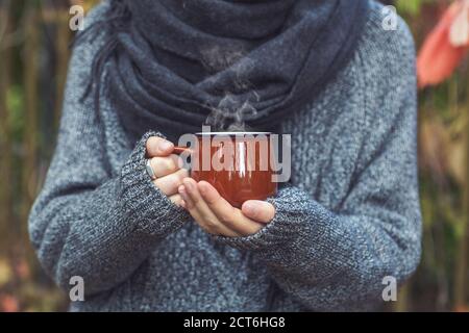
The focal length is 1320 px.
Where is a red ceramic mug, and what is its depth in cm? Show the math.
Pixel: (235, 164)
Edge pixels: (176, 147), (274, 178)
Span in the image = sqrt((274 - 176)^2 + (178 - 147)^2) = 103 px
Real span ≈ 12.0 cm
Depth = focal length * real span / span in the image = 1320 * 12.0 / 103 = 153.8 cm
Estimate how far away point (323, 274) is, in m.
1.66
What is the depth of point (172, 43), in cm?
174.3
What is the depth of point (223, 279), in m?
1.77
